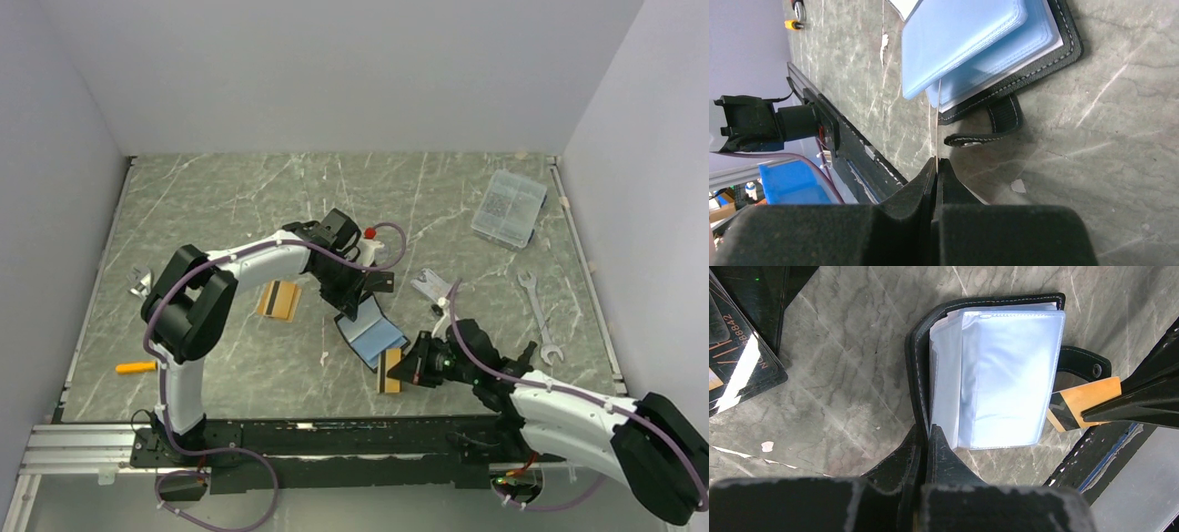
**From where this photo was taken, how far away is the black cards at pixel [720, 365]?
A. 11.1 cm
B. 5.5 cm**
A

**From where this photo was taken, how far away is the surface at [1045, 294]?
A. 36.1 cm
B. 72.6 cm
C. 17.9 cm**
C

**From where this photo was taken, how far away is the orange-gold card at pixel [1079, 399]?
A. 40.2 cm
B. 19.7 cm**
B

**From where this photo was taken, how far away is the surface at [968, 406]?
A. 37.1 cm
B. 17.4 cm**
B

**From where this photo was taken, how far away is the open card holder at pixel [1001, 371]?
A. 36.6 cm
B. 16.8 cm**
B

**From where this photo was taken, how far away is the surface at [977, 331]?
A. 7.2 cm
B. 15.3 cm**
B

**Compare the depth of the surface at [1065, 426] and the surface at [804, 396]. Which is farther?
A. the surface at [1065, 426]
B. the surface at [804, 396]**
A

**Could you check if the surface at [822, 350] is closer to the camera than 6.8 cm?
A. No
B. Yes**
A

